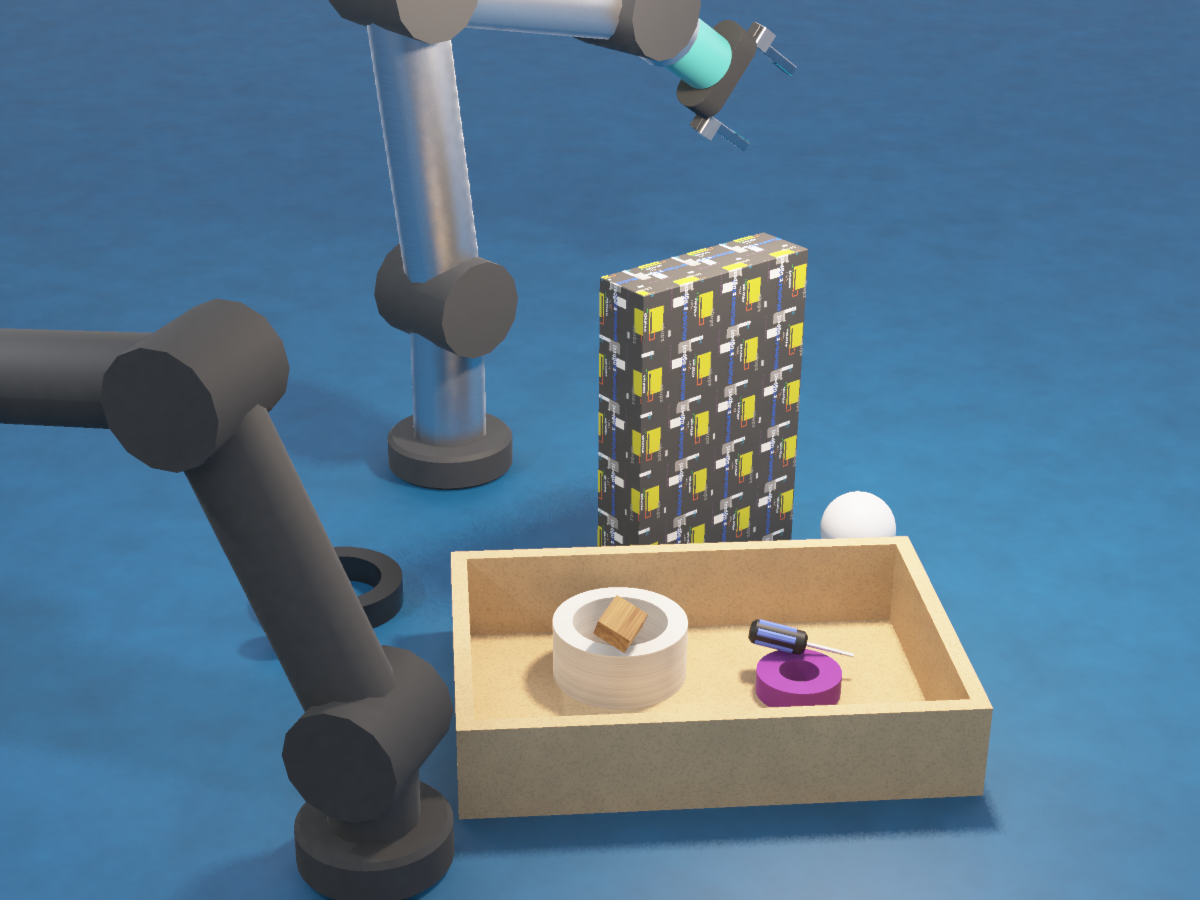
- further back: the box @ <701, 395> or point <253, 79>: Point <253, 79>
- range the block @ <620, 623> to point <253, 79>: 2.0 m
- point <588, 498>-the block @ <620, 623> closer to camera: The block @ <620, 623>
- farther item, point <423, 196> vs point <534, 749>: Point <423, 196>
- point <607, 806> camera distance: 1.3 m
